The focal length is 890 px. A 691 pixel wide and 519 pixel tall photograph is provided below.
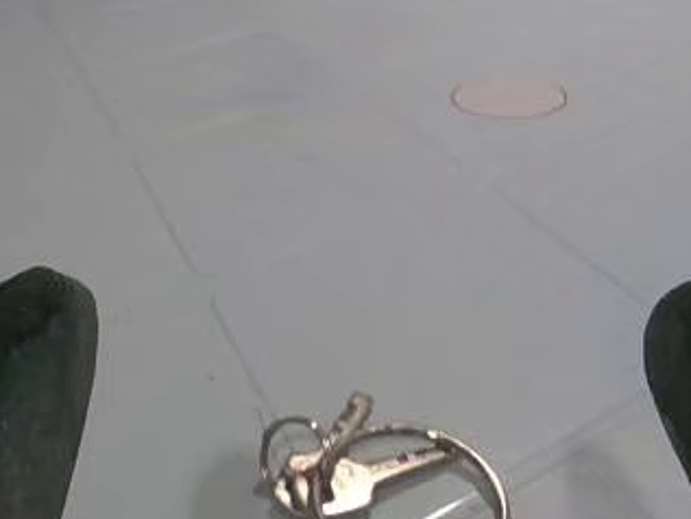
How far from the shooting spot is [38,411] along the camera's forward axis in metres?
0.08

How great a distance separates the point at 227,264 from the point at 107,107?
0.16 m

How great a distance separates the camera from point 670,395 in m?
0.10

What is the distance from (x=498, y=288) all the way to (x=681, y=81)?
7.28 inches

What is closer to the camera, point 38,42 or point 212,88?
point 212,88

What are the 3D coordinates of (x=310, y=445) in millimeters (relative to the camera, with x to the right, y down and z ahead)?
(-8, 43, 203)

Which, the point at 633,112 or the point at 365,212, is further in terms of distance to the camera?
the point at 633,112

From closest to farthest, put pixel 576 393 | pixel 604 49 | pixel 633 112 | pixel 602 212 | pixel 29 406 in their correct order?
pixel 29 406, pixel 576 393, pixel 602 212, pixel 633 112, pixel 604 49

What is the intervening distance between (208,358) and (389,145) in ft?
0.47

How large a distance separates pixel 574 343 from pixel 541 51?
0.775ft

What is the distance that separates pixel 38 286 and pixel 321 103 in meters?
0.31

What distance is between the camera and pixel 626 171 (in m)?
0.32

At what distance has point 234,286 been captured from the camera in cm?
26.3

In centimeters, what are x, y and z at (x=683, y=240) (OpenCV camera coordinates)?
(10.2, -0.5, 27.3)

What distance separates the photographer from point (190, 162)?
13.48 inches

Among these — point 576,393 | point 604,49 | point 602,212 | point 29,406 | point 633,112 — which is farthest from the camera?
point 604,49

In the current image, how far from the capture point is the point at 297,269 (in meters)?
0.27

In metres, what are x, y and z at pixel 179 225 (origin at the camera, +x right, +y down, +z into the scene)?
(-0.056, -0.011, 0.299)

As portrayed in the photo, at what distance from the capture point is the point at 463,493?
0.616ft

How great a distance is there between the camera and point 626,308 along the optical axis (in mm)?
244

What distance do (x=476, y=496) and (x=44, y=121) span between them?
0.28m

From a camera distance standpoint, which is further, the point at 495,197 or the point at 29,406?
the point at 495,197

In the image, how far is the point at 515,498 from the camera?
0.19 m
